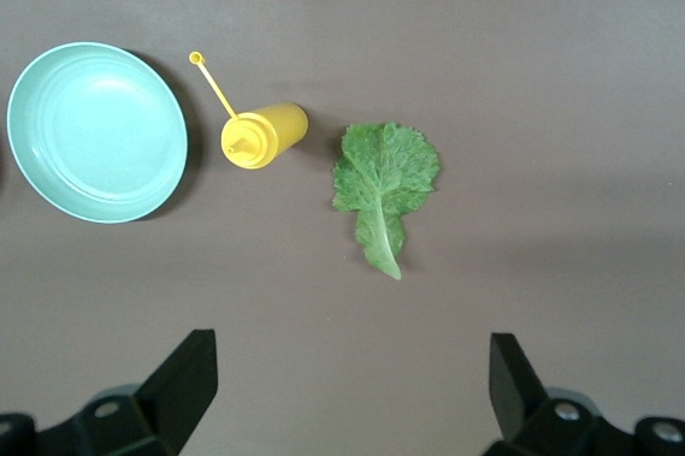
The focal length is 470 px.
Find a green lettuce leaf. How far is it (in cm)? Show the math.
Location: (387, 171)
Edge pixels: (359, 241), (401, 126)
Apparent span = √((401 - 359)² + (241 - 126)²) = 122 px
Real span ≈ 13.7 cm
Depth = focal length × real span / apparent span = 470 × 13.7 / 122 = 52.8 cm
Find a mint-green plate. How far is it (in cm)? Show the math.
Location: (98, 135)
Edge pixels: (30, 65), (165, 200)
Apparent span = √((165 - 30)² + (200 - 65)²) = 191 px
Real span ≈ 19.8 cm
Depth = focal length × real span / apparent span = 470 × 19.8 / 191 = 48.7 cm
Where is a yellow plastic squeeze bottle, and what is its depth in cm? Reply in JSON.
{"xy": [258, 135], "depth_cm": 37.2}
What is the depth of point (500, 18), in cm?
49.1
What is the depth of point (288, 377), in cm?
58.6
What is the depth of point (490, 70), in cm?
50.2
